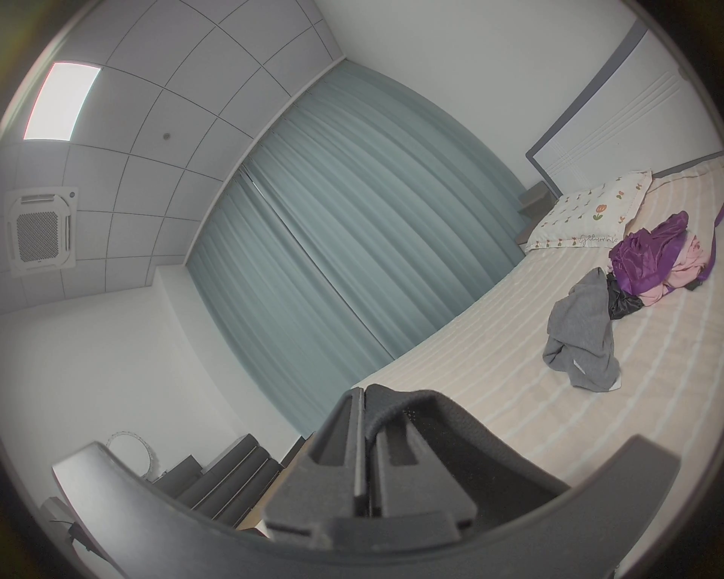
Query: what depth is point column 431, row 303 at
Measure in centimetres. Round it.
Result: It's 142 centimetres away.
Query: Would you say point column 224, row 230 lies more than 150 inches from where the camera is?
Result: no
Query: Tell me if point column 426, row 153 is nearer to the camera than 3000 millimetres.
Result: yes
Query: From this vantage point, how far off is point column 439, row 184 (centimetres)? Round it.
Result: It's 130 centimetres away.
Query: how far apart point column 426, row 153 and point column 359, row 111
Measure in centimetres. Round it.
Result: Looks like 74 centimetres.
